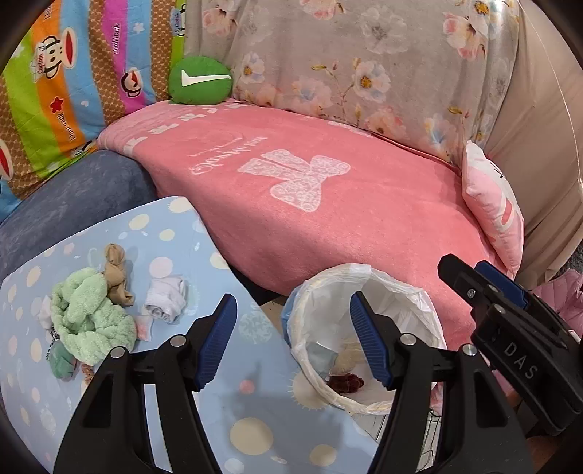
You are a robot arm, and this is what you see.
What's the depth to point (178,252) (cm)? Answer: 36.8 cm
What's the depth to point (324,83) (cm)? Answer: 78.5 cm
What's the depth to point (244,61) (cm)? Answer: 83.7 cm
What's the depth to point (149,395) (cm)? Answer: 19.1 cm
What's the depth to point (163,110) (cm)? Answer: 81.2 cm
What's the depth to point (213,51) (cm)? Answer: 84.4 cm
